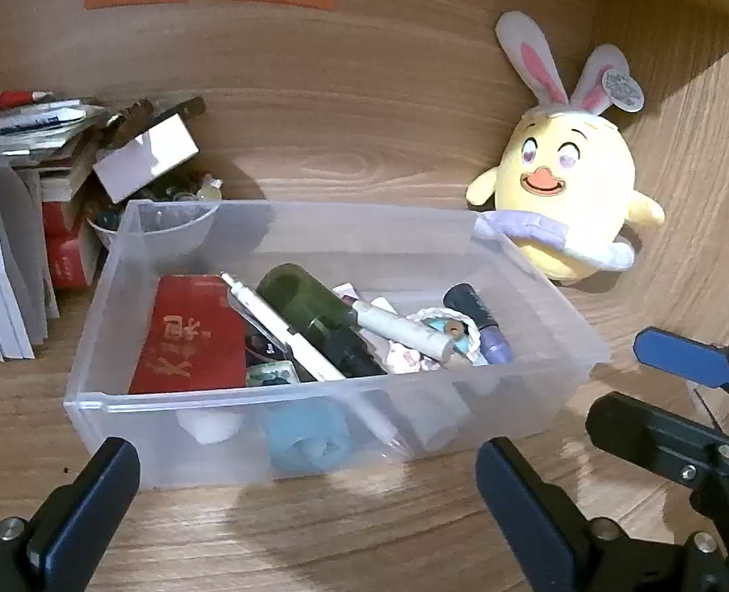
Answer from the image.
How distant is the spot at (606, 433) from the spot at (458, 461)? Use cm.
About 12 centimeters
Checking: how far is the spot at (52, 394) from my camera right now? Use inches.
About 7 inches
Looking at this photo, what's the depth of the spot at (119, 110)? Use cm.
About 27 centimeters
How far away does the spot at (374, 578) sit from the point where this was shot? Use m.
About 0.15 meters
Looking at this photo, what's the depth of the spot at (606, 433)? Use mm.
About 108 millimeters
